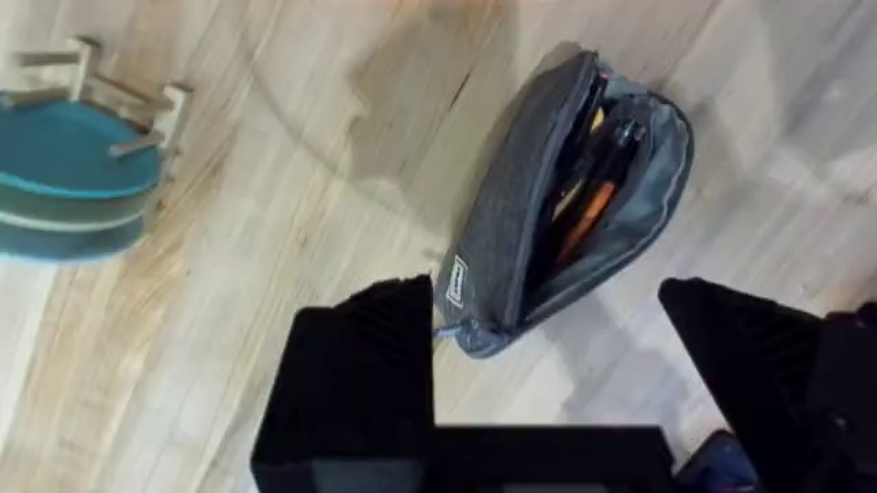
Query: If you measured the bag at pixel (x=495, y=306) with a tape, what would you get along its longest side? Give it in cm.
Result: 19.9 centimetres.
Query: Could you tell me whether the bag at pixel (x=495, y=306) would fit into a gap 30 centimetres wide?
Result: Yes.
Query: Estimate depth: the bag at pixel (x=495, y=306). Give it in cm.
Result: 34.0 centimetres.
